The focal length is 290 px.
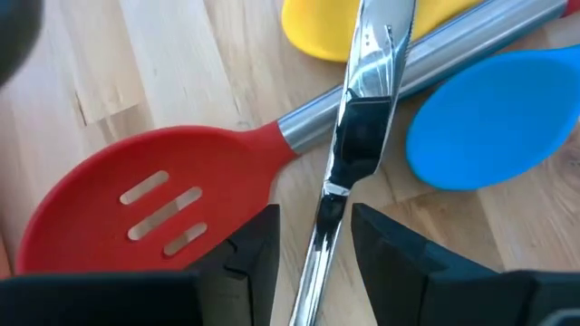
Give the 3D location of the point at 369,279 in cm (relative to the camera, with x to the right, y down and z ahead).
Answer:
(2.3, 3.4, 8.9)

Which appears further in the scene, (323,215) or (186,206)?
(186,206)

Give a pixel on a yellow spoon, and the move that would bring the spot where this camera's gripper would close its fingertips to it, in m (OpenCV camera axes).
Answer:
[326,32], offset (0.004, -0.074, 0.010)

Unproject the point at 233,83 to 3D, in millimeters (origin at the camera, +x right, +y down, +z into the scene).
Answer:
(-28, -40, 140)

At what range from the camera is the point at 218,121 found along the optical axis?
0.142m

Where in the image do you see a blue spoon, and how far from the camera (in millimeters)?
(494, 119), 107 millimeters

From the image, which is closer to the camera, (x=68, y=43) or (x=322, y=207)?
(x=322, y=207)

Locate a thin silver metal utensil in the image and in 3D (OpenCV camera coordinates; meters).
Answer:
(358, 128), at (0.025, -0.014, 0.110)

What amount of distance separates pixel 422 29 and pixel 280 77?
0.062 meters

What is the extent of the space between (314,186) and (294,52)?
62mm

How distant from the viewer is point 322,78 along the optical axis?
13.2 centimetres

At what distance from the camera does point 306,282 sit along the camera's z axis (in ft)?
0.411

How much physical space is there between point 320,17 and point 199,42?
0.203 feet

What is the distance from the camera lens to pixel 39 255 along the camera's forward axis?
10.3cm

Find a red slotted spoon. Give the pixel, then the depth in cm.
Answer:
[155, 204], 13.0 cm

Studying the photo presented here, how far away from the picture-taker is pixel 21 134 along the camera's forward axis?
0.163 m

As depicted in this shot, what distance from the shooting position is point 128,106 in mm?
151

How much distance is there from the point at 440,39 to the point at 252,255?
9.9cm

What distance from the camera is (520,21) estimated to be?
0.099 meters

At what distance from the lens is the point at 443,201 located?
123mm

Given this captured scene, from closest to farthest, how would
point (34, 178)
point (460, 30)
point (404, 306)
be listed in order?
1. point (404, 306)
2. point (460, 30)
3. point (34, 178)
